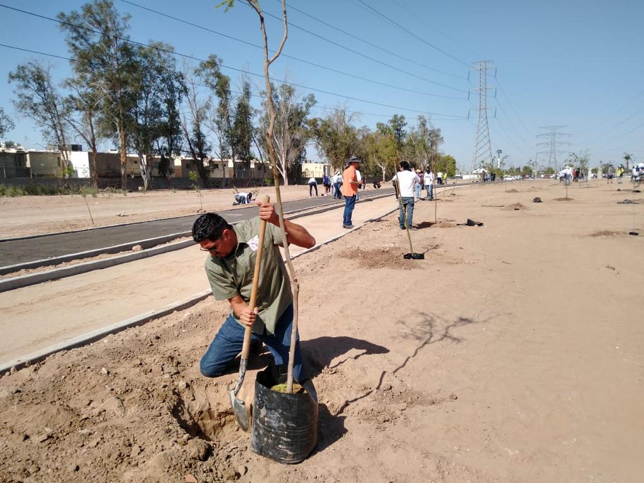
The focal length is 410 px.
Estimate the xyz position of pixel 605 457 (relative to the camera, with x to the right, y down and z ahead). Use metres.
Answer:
(1.74, 1.33, 2.53)

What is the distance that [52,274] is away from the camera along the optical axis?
6945 mm

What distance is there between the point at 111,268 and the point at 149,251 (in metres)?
1.19

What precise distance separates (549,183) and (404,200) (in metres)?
51.4

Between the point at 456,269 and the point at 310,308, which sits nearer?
the point at 310,308

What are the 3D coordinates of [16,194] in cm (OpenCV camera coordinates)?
(-2100, -327, 2833)

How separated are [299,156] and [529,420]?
2232 inches

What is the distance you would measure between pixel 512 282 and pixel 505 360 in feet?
9.10

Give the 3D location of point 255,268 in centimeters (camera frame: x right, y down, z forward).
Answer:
(-42, 17, 262)

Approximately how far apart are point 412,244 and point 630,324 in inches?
208

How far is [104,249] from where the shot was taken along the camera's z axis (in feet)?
28.4

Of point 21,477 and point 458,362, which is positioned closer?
point 21,477

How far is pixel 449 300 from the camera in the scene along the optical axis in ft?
17.8

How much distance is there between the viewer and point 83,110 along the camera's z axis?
37969 mm

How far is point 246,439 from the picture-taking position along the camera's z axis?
2996 mm

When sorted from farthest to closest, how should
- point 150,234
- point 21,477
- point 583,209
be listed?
point 583,209 → point 150,234 → point 21,477

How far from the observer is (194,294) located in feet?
19.0

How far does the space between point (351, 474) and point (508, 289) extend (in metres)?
4.24

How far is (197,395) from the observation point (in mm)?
3436

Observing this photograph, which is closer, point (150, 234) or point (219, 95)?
point (150, 234)

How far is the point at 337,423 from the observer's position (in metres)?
3.05

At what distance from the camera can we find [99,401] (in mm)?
3172

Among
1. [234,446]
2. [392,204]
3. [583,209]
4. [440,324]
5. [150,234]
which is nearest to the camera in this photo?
[234,446]
